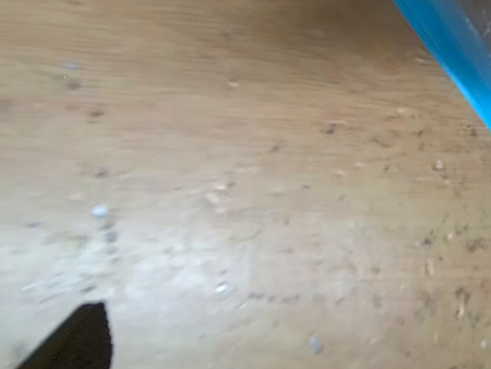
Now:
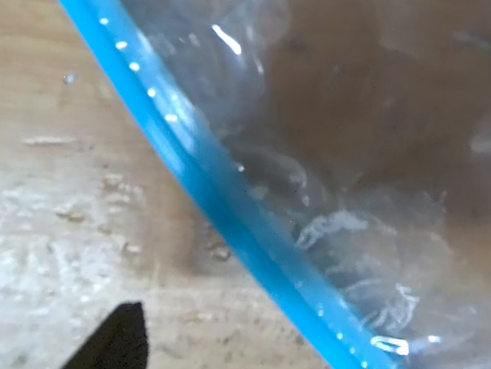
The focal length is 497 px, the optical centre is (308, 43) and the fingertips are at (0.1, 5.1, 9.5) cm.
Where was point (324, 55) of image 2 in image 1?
out of view
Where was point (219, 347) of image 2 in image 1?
[415, 138]
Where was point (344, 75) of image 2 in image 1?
out of view
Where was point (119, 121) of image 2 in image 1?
out of view
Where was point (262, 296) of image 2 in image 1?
[447, 92]
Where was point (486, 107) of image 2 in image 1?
out of view
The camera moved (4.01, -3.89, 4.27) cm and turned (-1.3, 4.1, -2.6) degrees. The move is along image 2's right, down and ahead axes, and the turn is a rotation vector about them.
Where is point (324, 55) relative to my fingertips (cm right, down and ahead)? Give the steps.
Match in image 1: out of view, so can't triangulate
Depth by eye ≈ 10.0 cm
Right of the camera = (x - centre x) * depth / focal length = (324 - 308) * 10.0 / 497 = 0.3 cm
Down from the camera = (y - centre y) * depth / focal length = (55 - 43) * 10.0 / 497 = 0.2 cm
Offset = (right, down, depth) - fingertips = (0.3, 0.2, 10.0) - (0.1, 5.1, 9.5) = (0.2, -4.9, 0.5) cm
Between the fingers? no
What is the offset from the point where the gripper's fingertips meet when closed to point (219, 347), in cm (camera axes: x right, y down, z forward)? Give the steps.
Match in image 1: (415, 138)
Lens distortion: small
With the camera's turn undone = (415, 138) rotated by (1.3, -4.1, 2.6) degrees = (374, 129)
Shift in y = 129 - 347 = -218 px
Pixels from centre = 129 - 43 = 86 px
Depth = (focal length * move down - pixels from centre * move ahead) / shift = (497 * (-3.89) - 86 * 4.27) / (-218) = (-1933.33 - 367.22) / (-218) = -2300.55 / (-218) = 10.6 cm
Right of the camera ≈ -1.9 cm
Down from the camera ≈ 6.0 cm
Offset = (right, down, depth) - fingertips = (-1.9, 6.0, 10.6) - (0.1, 5.1, 9.5) = (-2.0, 0.9, 1.1) cm
Between the fingers? maybe
